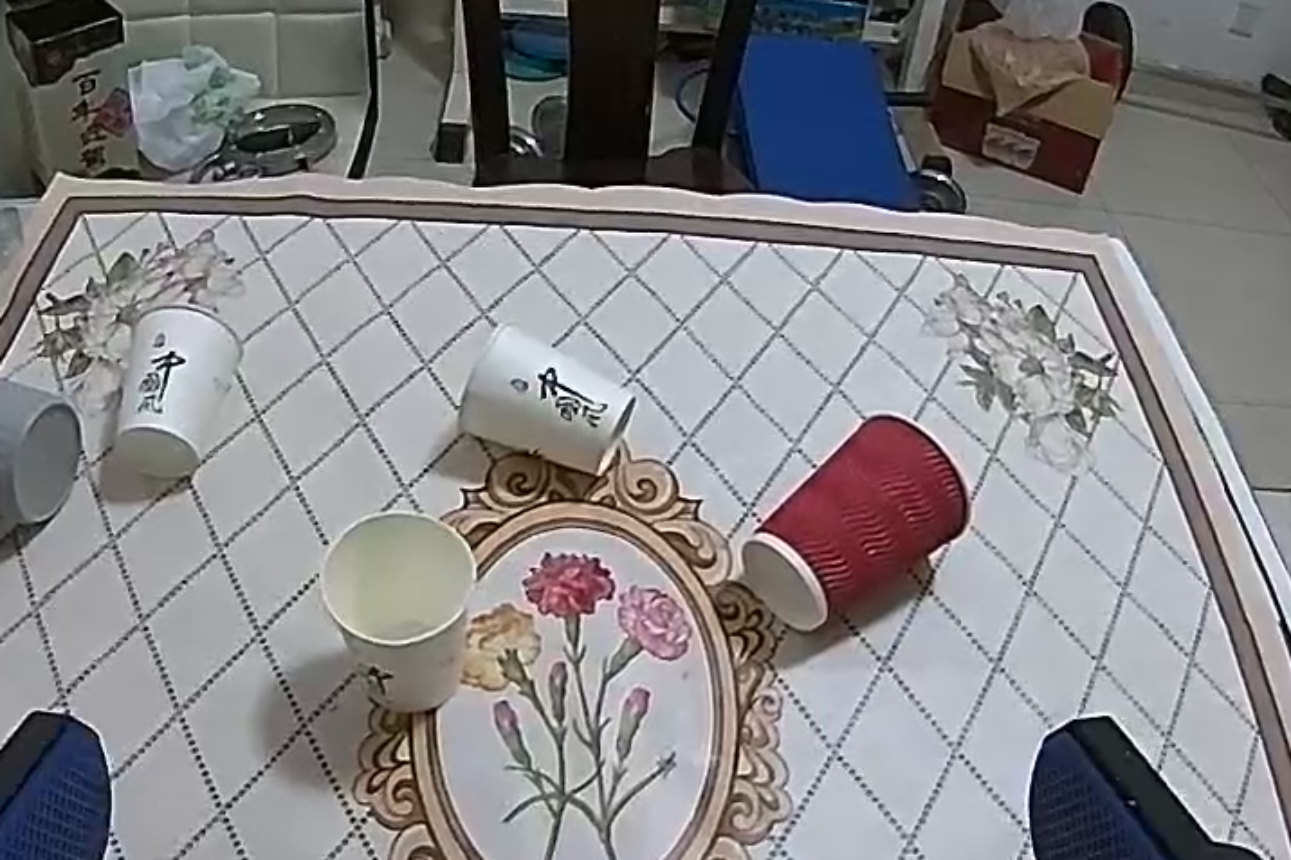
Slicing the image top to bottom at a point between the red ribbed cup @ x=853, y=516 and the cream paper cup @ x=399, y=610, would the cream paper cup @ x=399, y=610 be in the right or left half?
left
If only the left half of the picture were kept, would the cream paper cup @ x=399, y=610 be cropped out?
no
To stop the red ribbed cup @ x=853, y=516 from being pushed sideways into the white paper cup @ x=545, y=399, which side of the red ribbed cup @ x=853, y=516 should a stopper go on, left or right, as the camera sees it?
left
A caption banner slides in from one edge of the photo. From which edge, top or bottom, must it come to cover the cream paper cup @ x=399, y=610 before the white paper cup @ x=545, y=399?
bottom
